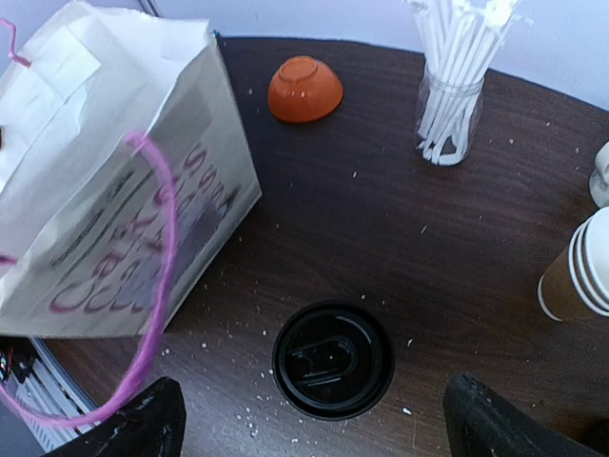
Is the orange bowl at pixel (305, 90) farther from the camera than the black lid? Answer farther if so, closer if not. Farther.
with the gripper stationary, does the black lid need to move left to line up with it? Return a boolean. True
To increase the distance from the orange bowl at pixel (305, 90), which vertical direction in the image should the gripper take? Down.
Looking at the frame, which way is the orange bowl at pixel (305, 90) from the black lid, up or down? Up.
